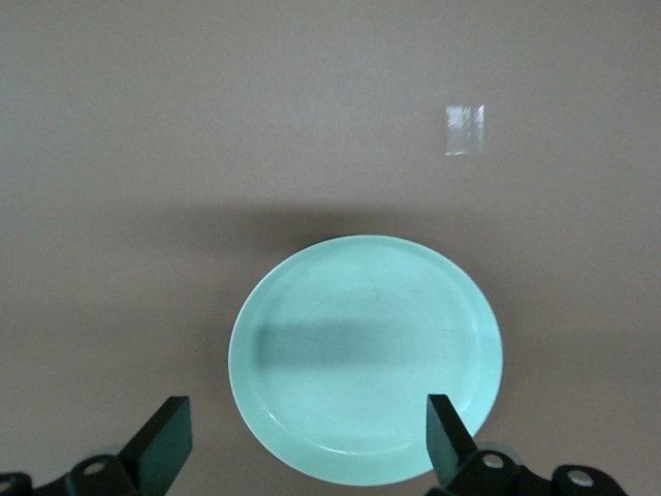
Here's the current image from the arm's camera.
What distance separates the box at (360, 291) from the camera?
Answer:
Not in frame.
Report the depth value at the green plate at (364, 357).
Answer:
0.29 metres.
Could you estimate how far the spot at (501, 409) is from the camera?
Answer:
0.30 metres.
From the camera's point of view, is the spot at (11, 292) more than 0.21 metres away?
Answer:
Yes.
